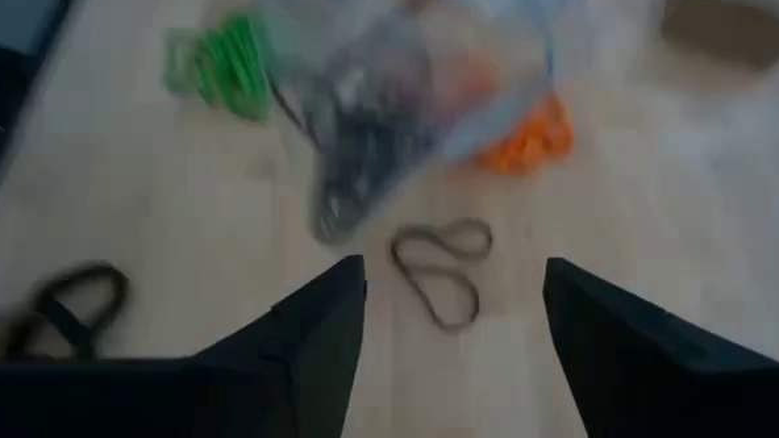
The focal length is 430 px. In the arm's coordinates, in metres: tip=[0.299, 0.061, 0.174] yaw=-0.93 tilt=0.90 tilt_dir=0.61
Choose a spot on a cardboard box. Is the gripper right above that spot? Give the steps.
Cardboard box: at (742, 8)
Going straight down, the gripper lands at: (415, 379)
Gap right in the picture ~ 0.282 m
Gap up in the picture ~ 0.294 m
Picture right, in the arm's axes = (cos(yaw), sin(yaw)) = (cos(-0.93), sin(-0.93)) = (0.598, -0.802)
Picture up, in the arm's axes = (-sin(yaw), cos(yaw)) = (0.802, 0.598)
Move = gap right * picture right + gap up * picture up = 0.282 * (0.598, -0.802) + 0.294 * (0.802, 0.598) = (0.404, -0.050) m
Goal = tip + move = (0.299, 0.061) + (0.404, -0.050) = (0.703, 0.011) m
Distance to move = sqrt(0.404**2 + (-0.050)**2) = 0.407 m
Lined up (within 0.02 m)? 0.407 >= 0.02, so no
